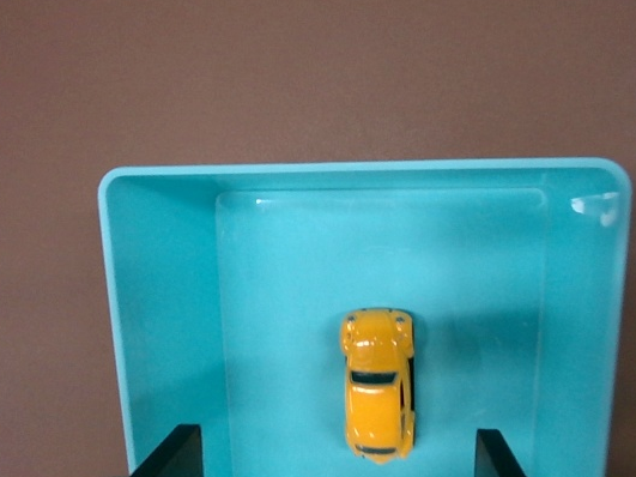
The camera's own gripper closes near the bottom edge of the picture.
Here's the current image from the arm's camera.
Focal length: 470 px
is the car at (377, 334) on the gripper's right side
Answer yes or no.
Yes.
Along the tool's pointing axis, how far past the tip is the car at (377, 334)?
Around 13.2 centimeters to go.
